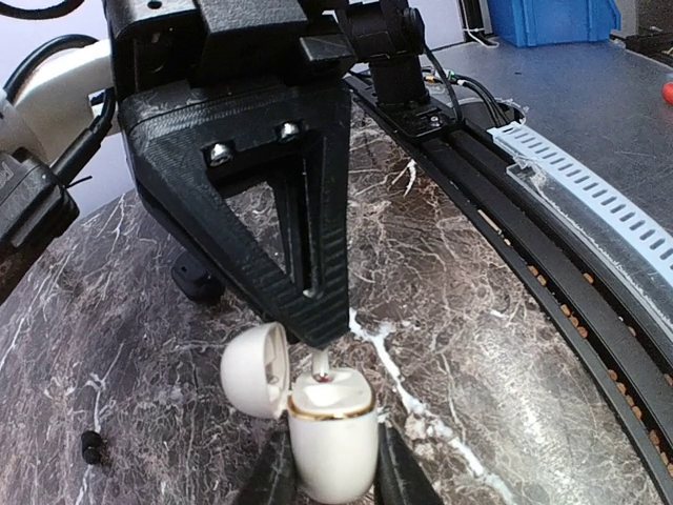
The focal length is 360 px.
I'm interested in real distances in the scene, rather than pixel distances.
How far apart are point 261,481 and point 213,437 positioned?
0.514ft

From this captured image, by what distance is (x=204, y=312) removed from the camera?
0.28 metres

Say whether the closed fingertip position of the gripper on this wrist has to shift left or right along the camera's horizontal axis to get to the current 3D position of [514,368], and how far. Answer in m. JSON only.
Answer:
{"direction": "right", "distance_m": 0.099}

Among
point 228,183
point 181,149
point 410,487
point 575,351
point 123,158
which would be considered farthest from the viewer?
point 123,158

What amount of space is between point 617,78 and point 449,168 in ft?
1.09

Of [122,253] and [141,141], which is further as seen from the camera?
[122,253]

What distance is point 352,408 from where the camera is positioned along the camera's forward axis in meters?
0.07

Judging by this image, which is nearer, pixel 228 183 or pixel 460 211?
pixel 228 183

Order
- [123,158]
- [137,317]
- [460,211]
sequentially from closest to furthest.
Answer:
[460,211] → [137,317] → [123,158]

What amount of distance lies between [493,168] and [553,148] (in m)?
0.07

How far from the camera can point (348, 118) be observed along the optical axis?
107mm

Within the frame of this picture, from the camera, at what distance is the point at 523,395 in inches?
6.27

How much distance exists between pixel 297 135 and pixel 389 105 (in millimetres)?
347

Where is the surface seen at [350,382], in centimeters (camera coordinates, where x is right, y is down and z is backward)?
(0.6, 3.2, -8.5)

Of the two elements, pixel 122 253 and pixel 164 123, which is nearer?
pixel 164 123

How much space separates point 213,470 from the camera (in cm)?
18.0

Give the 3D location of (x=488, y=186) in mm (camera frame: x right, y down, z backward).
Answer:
(134, -56, -278)

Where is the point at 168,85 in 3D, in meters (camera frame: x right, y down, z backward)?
(-0.042, -0.044, -0.081)

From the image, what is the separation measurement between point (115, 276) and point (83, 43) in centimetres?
34.8

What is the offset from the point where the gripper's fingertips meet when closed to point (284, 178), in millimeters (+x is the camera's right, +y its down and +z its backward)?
(-17, -79, -26)

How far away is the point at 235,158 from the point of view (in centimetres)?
9.3

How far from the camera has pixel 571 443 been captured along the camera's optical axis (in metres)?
0.13

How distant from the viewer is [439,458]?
15.2 centimetres

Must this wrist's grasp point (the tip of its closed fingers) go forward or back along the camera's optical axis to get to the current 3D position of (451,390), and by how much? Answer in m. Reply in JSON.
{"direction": "forward", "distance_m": 0.083}

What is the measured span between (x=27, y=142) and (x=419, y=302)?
8.52 inches

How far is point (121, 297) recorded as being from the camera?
1.095ft

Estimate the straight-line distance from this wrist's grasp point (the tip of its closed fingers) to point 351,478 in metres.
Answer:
0.02
